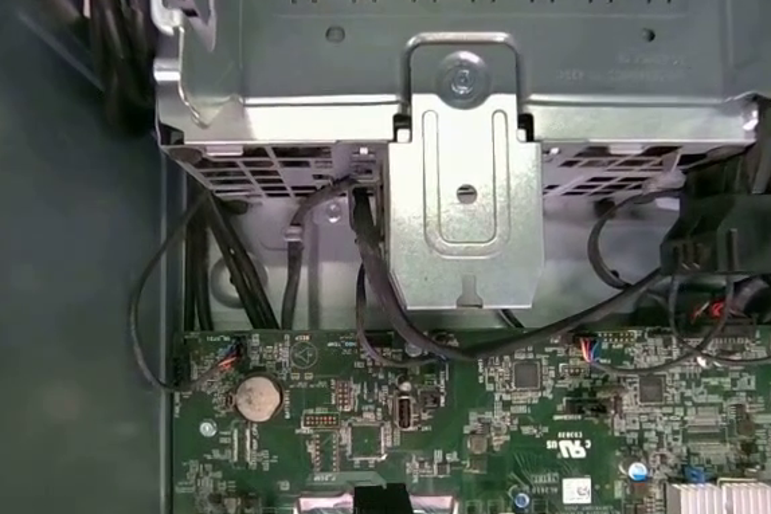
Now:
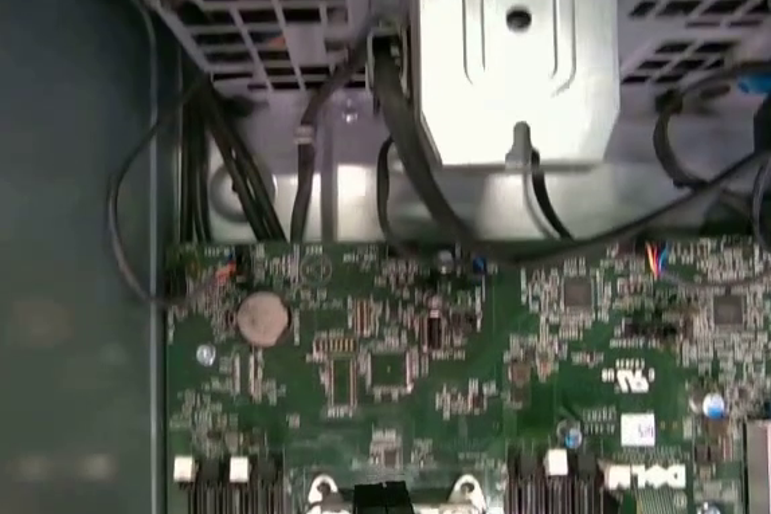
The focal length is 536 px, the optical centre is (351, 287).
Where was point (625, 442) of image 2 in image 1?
[566, 501]
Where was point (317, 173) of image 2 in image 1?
[305, 265]
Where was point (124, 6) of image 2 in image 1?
[140, 144]
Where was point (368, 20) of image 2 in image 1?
[349, 168]
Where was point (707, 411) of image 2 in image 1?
[632, 475]
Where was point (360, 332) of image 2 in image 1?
[342, 408]
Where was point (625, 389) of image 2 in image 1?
[566, 456]
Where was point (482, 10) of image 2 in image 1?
[439, 187]
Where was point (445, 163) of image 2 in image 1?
[409, 308]
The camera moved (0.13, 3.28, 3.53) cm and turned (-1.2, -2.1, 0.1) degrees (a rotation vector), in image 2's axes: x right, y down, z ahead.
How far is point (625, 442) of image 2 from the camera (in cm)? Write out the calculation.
Same point in image 1: (566, 501)
Lens distortion: small
Without the rotation = (566, 501) rotated by (1.2, 2.1, -0.1) degrees = (588, 491)
Parallax in y = 491 - 442 = 49 px
Pixels from centre = 491 - 287 = 204 px
Depth = (focal length · move down - pixels from centre · move ahead) / parallax = (536 · 3.28 - 204 · 3.53) / 49 = (1758.08 - 720.12) / 49 = 1037.96 / 49 = 21.2 cm
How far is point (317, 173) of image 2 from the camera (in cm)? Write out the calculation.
Same point in image 1: (305, 265)
Lens distortion: small
Without the rotation = (305, 265) rotated by (1.2, 2.1, -0.1) degrees = (325, 254)
Parallax in y = 254 - 173 = 81 px
Pixels from centre = 254 - 287 = -33 px
Depth = (focal length · move down - pixels from centre · move ahead) / parallax = (536 · 3.28 - (-33) · 3.53) / 81 = (1758.08 - (-116.49)) / 81 = 1874.57 / 81 = 23.1 cm
